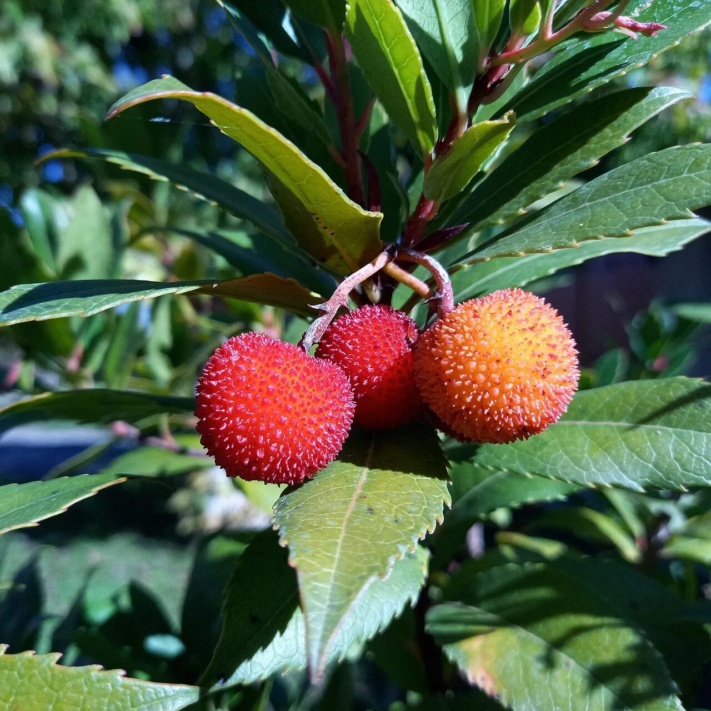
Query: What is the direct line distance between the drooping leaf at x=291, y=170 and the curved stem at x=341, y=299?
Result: 1.9 cm.
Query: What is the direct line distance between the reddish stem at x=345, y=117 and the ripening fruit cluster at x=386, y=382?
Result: 4.6 cm.
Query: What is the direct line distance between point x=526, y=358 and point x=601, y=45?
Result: 4.7 cm.
